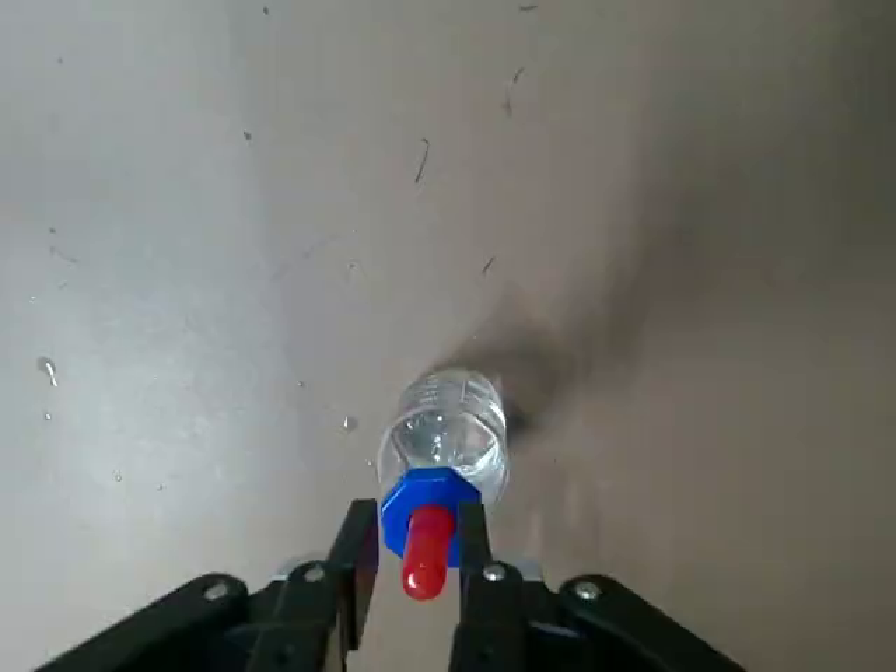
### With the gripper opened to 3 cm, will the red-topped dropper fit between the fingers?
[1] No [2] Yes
[2]

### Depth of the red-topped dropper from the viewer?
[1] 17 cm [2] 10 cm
[1]

